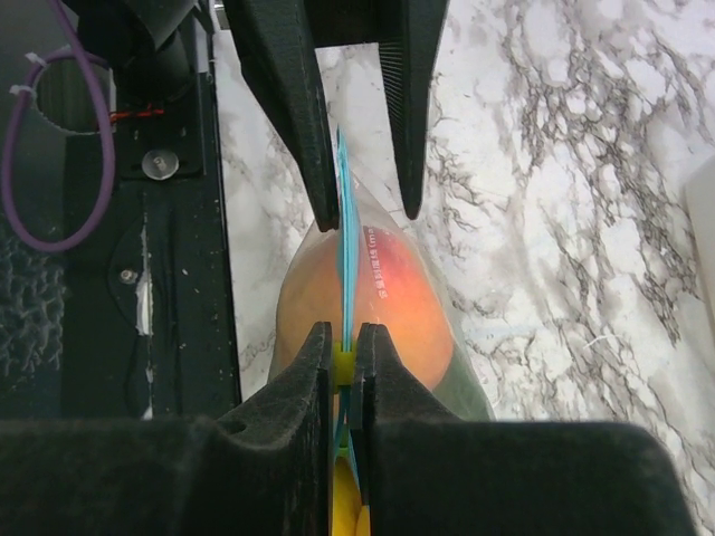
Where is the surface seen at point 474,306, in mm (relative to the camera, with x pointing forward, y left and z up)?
(412, -100, -33)

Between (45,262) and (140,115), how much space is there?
0.15 meters

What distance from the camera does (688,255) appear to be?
449 millimetres

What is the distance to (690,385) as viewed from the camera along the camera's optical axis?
0.41 metres

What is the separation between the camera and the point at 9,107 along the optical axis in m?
0.42

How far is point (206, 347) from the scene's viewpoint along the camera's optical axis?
38.1 centimetres

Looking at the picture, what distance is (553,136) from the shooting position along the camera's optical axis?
0.48 metres

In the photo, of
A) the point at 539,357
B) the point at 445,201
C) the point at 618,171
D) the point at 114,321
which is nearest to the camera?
the point at 114,321

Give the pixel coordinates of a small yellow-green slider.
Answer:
(344, 364)

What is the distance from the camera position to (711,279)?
42.4 cm

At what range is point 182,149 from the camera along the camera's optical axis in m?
0.43

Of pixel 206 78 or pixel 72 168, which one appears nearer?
pixel 72 168

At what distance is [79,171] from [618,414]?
1.627ft

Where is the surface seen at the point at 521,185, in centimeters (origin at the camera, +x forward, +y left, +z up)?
(45.4, -15.5, 7.8)

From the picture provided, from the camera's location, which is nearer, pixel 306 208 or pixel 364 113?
pixel 306 208

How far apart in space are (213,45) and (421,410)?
481 millimetres

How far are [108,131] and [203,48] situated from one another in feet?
0.56

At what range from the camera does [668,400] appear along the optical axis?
402 millimetres
